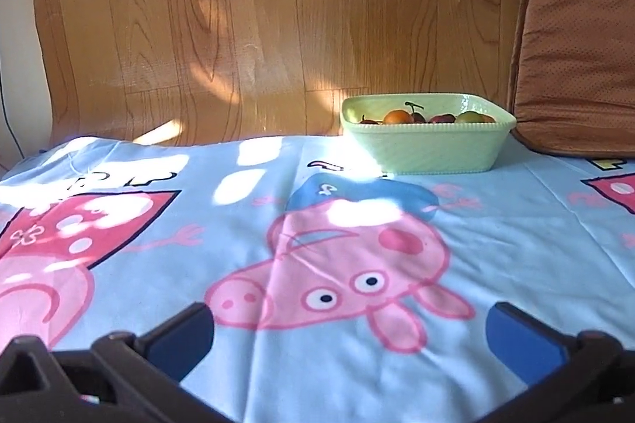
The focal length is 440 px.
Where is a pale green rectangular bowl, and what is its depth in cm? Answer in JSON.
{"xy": [402, 148], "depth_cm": 40.4}
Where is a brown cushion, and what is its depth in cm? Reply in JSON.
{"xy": [609, 63], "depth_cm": 53.3}
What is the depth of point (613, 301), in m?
0.23
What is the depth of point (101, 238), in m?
0.33
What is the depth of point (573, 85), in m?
0.55
